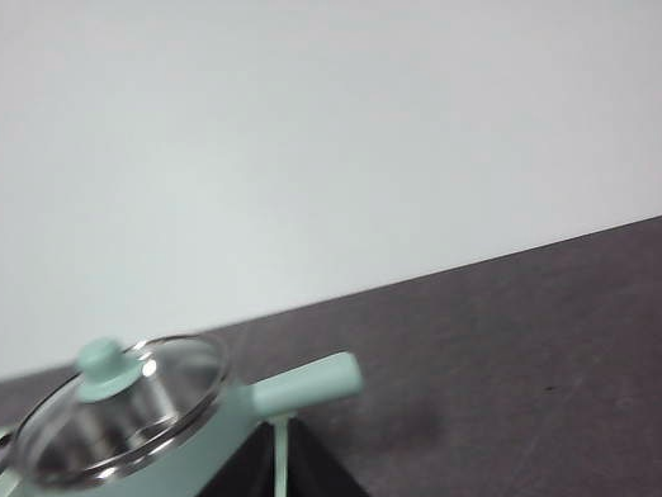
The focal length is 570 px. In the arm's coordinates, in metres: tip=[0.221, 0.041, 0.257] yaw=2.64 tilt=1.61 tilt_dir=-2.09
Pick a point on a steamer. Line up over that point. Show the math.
Steamer: pixel (160, 487)
Where the gripper would land: below the picture
Error right in the picture ≈ -0.117 m
Error up in the picture ≈ 0.179 m
Picture right, in the arm's axes = (cos(yaw), sin(yaw)) = (cos(2.64), sin(2.64)) = (-0.877, 0.481)
Picture up, in the arm's axes = (-sin(yaw), cos(yaw)) = (-0.481, -0.877)
Move = error right * picture right + error up * picture up = -0.117 * (-0.877, 0.481) + 0.179 * (-0.481, -0.877) = (0.017, -0.213) m
Target = tip + move = (0.221, 0.041) + (0.017, -0.213) = (0.238, -0.172) m
Length of the move = sqrt(0.017^2 + (-0.213)^2) = 0.214 m
Lined up to begin with (within 0.02 m)? 0.214 >= 0.02, so no
